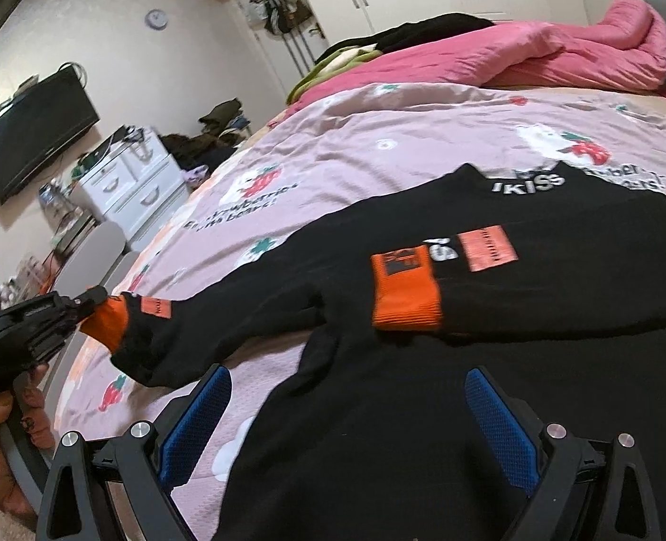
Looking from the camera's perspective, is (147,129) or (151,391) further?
(147,129)

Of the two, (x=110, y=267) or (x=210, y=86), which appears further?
(x=210, y=86)

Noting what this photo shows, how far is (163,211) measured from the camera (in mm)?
1366

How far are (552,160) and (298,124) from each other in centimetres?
54.3

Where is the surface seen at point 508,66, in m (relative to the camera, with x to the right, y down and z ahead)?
(0.481, -0.593, 0.557)

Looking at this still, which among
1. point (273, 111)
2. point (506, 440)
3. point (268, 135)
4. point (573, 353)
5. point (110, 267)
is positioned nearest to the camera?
point (506, 440)

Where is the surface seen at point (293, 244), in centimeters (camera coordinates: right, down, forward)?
(-4.5, -3.0, 33.0)

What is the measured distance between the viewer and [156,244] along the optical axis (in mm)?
636

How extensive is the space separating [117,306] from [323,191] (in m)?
0.307

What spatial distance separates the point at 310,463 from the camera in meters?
0.153

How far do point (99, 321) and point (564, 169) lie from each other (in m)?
0.536

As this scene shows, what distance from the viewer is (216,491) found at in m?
0.160

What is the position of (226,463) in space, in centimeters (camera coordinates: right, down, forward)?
(-8.4, 14.5, 17.6)

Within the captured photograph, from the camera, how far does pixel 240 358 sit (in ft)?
0.820

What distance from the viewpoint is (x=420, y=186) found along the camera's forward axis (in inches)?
12.77

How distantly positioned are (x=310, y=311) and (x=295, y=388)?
0.238 ft

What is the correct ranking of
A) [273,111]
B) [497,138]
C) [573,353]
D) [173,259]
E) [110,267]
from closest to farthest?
[573,353], [497,138], [173,259], [110,267], [273,111]

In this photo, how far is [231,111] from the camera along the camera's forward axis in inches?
76.01

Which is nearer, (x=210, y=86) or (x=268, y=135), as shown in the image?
(x=268, y=135)

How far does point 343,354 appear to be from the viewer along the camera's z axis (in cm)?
21.0

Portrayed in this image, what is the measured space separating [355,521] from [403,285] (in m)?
0.178

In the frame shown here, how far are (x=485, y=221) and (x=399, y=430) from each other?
208 mm

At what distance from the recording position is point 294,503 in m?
0.134
